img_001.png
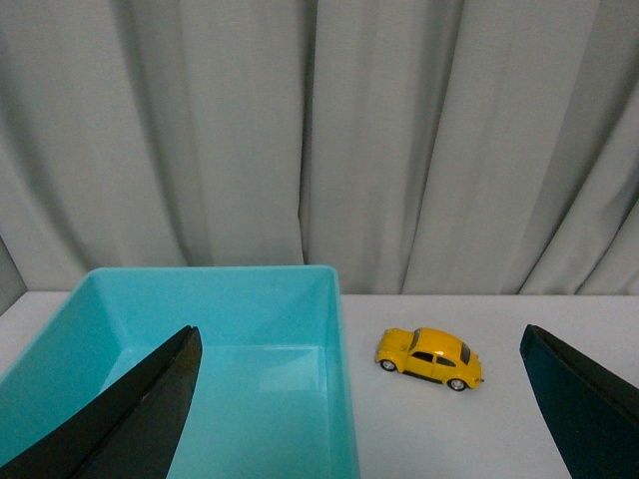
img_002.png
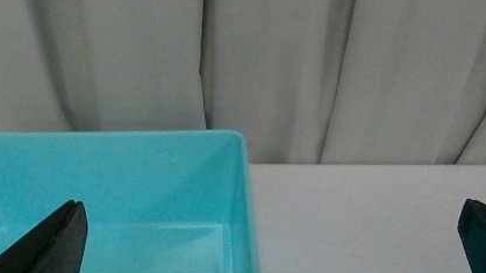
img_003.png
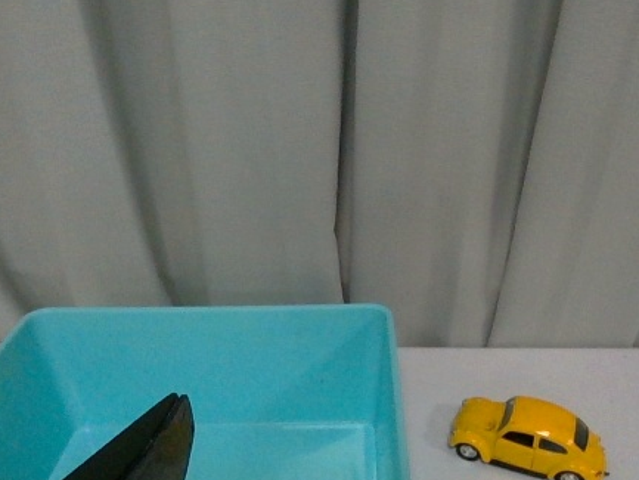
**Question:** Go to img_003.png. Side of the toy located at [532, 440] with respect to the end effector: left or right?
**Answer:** right

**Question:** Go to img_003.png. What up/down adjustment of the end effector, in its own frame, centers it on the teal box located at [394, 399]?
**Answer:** down: 5.9 in

